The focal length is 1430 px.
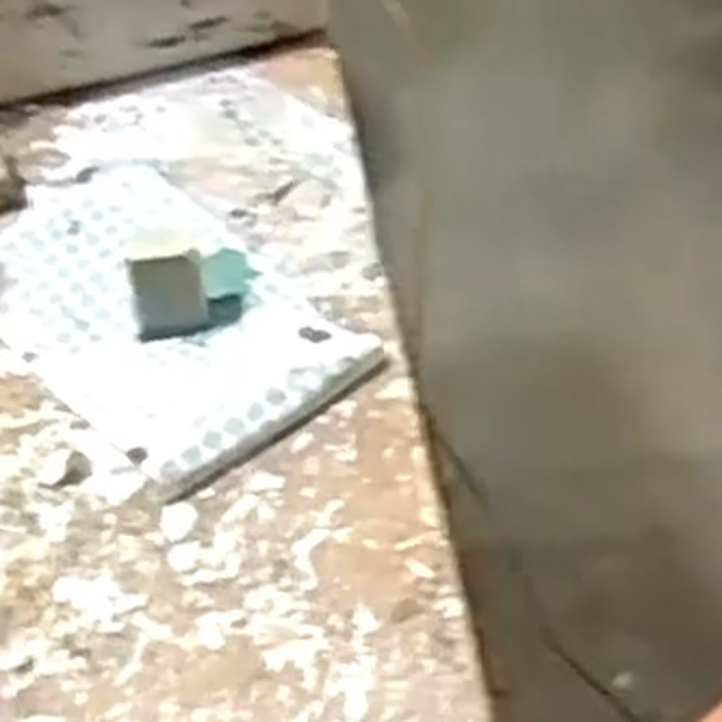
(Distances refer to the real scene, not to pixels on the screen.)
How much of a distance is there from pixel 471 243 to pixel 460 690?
1494 millimetres

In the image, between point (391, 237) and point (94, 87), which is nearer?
point (94, 87)

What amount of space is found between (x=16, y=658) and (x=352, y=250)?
0.892 ft

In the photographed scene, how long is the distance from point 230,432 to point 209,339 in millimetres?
71

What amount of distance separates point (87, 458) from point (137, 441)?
2.8cm

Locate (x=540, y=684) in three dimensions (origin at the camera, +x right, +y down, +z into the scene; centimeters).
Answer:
(18.9, 34.0, 147.5)

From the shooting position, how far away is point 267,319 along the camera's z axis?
71.7 centimetres

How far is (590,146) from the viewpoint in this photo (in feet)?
7.18

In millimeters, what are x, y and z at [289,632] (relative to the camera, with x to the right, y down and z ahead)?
(-30, 113, 591)

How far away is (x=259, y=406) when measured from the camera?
26.15 inches

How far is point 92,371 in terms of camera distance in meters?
0.71

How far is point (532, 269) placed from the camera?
2.01 metres

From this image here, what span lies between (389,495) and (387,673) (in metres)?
0.09

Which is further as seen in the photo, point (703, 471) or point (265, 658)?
point (703, 471)

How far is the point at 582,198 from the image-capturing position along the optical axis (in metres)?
2.10

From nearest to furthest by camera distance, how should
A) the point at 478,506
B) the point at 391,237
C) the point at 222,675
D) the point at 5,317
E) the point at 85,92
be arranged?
1. the point at 222,675
2. the point at 5,317
3. the point at 85,92
4. the point at 478,506
5. the point at 391,237

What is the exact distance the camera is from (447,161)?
2.10 metres

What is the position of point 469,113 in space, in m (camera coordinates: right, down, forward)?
(0.164, -0.368, 2.172)

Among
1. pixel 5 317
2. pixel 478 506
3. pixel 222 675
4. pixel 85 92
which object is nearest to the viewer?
pixel 222 675

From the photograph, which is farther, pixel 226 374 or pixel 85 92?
pixel 85 92

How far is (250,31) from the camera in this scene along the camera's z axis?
0.89 metres

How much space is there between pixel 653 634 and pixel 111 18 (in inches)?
37.48

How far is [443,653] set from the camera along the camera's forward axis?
0.57 meters
